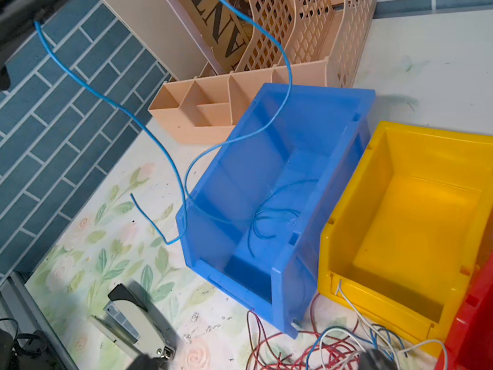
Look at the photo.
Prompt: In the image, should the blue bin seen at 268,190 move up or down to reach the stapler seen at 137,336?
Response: down

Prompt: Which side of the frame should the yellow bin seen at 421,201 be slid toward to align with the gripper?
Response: left

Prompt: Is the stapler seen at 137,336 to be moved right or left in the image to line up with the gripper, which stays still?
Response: right

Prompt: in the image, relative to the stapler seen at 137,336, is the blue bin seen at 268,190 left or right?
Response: right

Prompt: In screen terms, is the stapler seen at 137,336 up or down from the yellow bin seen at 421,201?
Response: down

